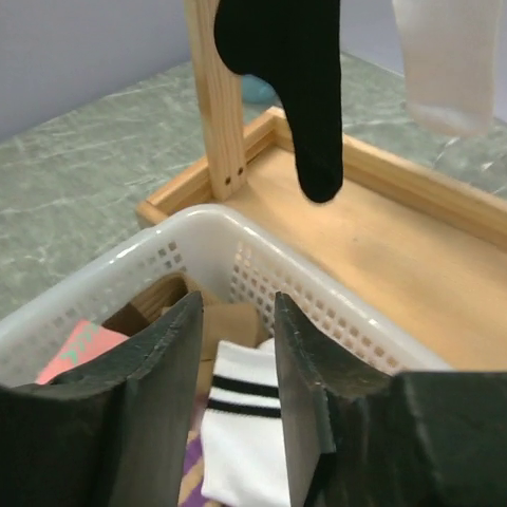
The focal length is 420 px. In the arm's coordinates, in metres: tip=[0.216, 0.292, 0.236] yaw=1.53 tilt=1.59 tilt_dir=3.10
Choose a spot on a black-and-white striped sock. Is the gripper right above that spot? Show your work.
Black-and-white striped sock: pixel (241, 427)
Going straight down, the gripper lands at: (257, 441)
Error right in the picture ~ -0.011 m
Error up in the picture ~ 0.010 m
Picture right, in the arm's axes = (cos(yaw), sin(yaw)) = (cos(1.53), sin(1.53)) = (0.041, 0.999)
Picture up, in the arm's axes = (-sin(yaw), cos(yaw)) = (-0.999, 0.041)
Move = error right * picture right + error up * picture up = -0.011 * (0.041, 0.999) + 0.010 * (-0.999, 0.041) = (-0.010, -0.011) m
Target = tip + move = (0.216, 0.292) + (-0.010, -0.011) = (0.206, 0.281) m
Distance to move = sqrt((-0.010)**2 + (-0.011)**2) = 0.015 m
Lined up (within 0.02 m)? 0.015 < 0.02, so yes
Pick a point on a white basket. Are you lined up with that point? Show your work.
White basket: pixel (206, 242)
Going straight down, the gripper lands at: (257, 441)
Error right in the picture ~ -0.041 m
Error up in the picture ~ 0.152 m
Picture right, in the arm's axes = (cos(yaw), sin(yaw)) = (cos(1.53), sin(1.53)) = (0.041, 0.999)
Picture up, in the arm's axes = (-sin(yaw), cos(yaw)) = (-0.999, 0.041)
Move = error right * picture right + error up * picture up = -0.041 * (0.041, 0.999) + 0.152 * (-0.999, 0.041) = (-0.154, -0.035) m
Target = tip + move = (0.216, 0.292) + (-0.154, -0.035) = (0.062, 0.257) m
Distance to move = sqrt((-0.154)**2 + (-0.035)**2) = 0.158 m
Lined up (within 0.02 m)? 0.158 >= 0.02, so no
